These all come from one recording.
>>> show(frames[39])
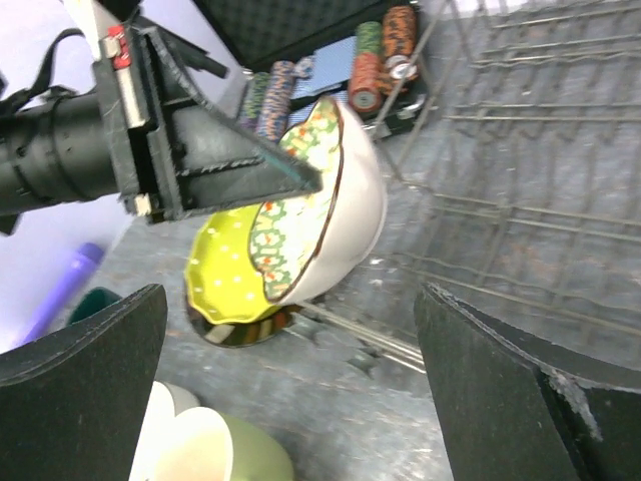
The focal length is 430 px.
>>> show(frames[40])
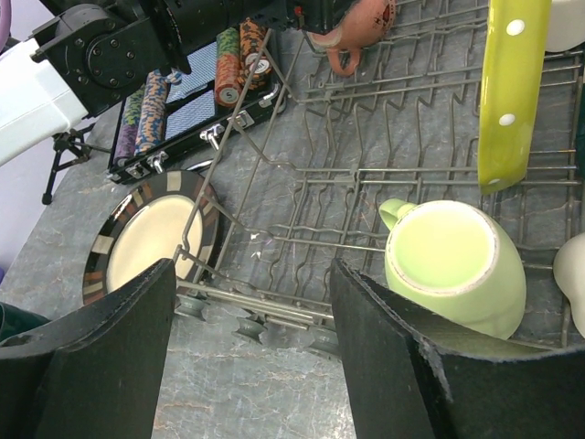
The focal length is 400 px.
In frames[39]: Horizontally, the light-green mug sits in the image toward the left.
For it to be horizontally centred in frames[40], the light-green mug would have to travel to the left.
